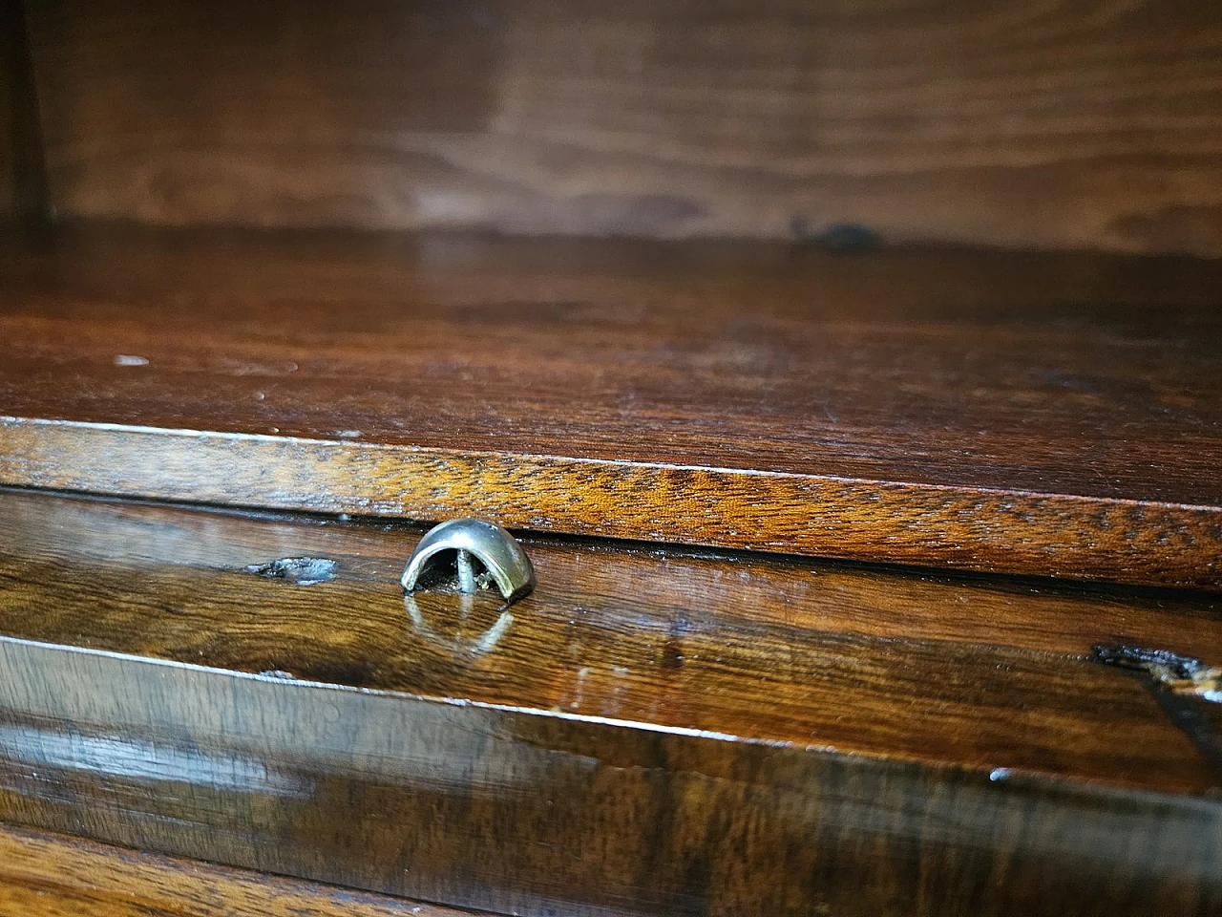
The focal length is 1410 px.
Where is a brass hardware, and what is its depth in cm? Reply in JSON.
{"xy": [475, 549], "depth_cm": 16.4}
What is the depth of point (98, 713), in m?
0.161
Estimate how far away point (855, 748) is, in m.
0.144
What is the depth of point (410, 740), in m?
0.153
